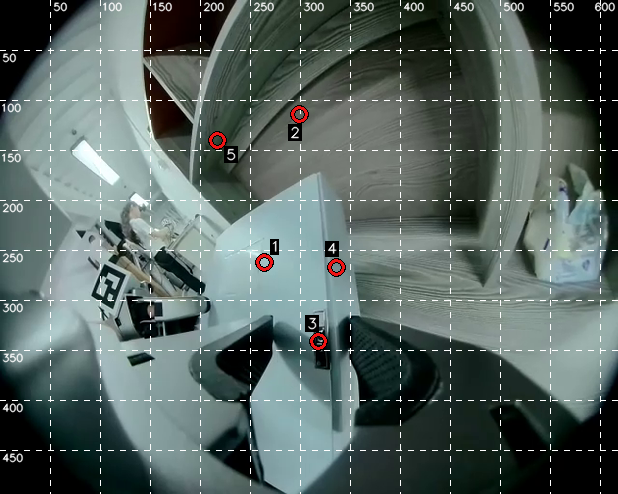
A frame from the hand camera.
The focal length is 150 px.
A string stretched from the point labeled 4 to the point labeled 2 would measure 273 millimetres.
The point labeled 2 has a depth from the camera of 203 millimetres.
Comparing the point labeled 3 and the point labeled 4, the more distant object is the point labeled 4.
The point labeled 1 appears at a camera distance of 107 millimetres.
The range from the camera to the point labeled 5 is 251 millimetres.
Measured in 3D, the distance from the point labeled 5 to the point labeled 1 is 337 millimetres.
